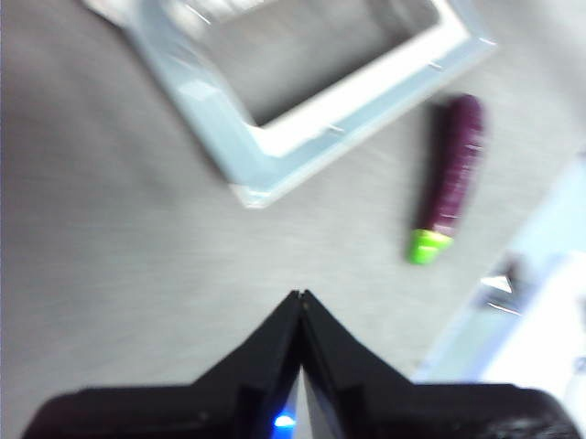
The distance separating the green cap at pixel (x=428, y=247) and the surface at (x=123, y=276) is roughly 0.23m.
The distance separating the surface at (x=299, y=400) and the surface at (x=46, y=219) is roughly 0.20m.
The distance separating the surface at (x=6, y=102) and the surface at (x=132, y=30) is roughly 0.09m.
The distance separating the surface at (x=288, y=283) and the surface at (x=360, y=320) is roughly 0.07m.
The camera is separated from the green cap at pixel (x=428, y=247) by 0.34m.
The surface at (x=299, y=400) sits 0.29m from the camera.
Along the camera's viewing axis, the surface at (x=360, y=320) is 0.33m out.
